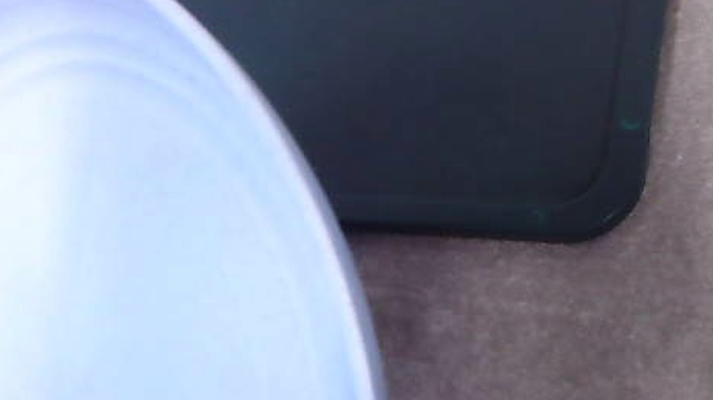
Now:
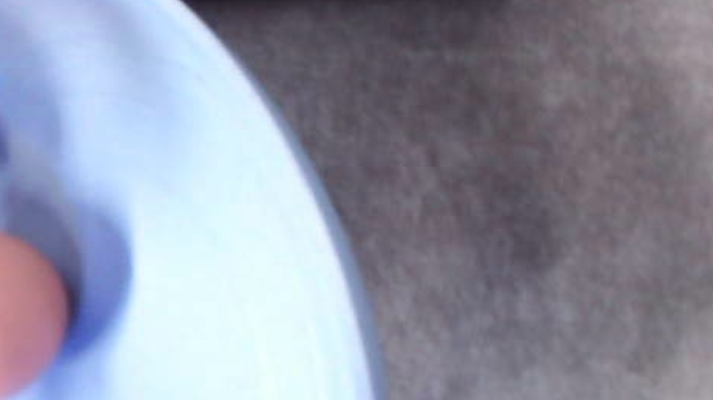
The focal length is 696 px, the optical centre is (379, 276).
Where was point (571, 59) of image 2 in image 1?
[449, 301]
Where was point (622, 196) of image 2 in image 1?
out of view
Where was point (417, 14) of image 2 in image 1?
hidden
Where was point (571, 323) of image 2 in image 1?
out of view
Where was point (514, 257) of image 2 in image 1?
out of view
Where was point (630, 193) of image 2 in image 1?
out of view
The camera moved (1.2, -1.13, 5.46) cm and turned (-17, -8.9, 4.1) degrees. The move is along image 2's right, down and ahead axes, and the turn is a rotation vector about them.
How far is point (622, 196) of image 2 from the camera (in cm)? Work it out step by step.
Same point in image 1: out of view, so can't triangulate
Depth by eye ~ 17.2 cm
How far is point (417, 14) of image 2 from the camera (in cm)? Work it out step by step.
Same point in image 1: hidden, so can't triangulate
Depth by eye ~ 20.4 cm
